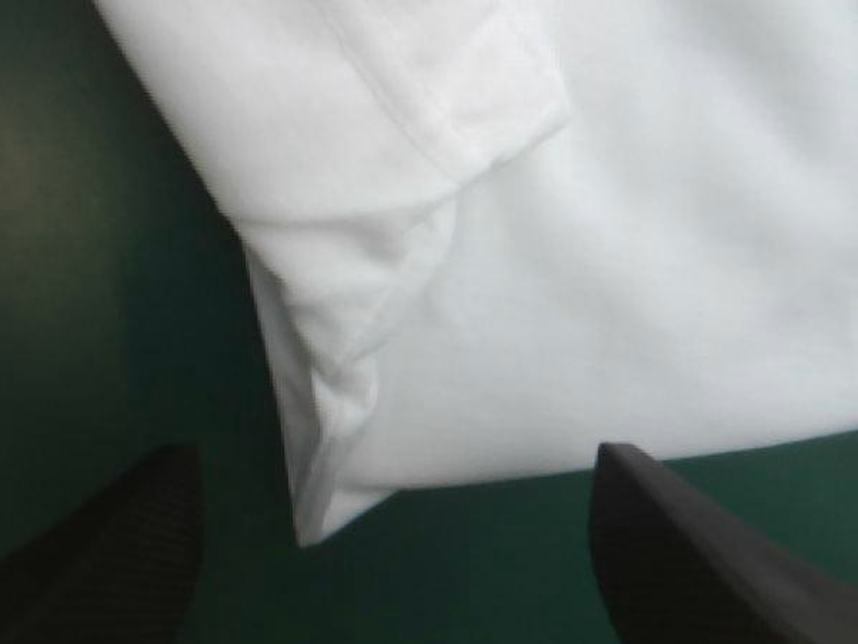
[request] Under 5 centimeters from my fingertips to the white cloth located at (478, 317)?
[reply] Yes
